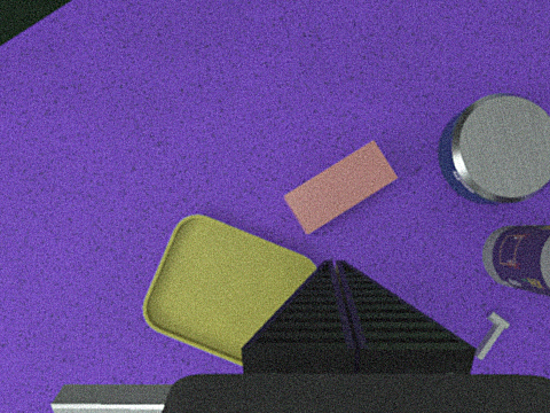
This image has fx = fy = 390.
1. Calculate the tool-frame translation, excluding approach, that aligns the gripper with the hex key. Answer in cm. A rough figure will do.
15 right; 15 down
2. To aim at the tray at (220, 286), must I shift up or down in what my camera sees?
down
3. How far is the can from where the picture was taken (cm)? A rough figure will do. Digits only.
30
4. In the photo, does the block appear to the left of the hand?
no
